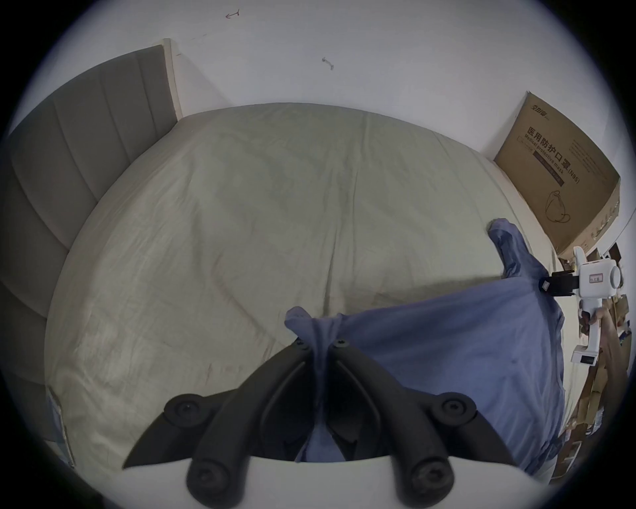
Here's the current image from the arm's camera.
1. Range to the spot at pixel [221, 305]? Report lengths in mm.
About 161 mm
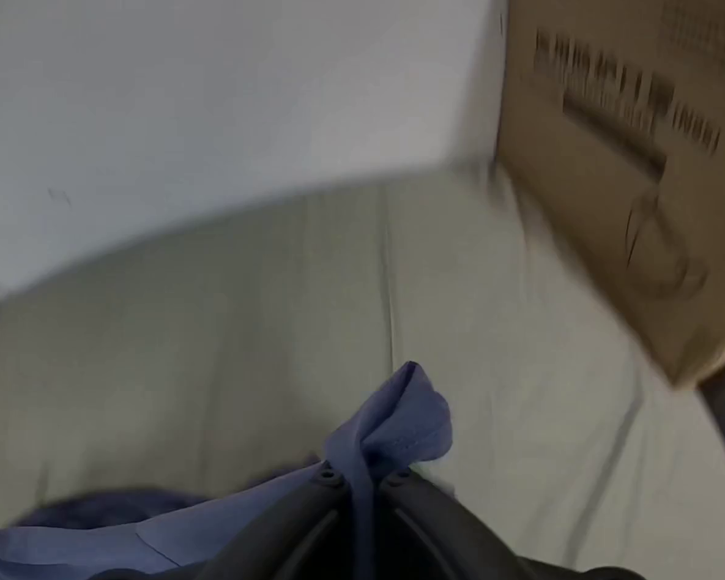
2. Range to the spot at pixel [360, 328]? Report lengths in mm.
About 404 mm
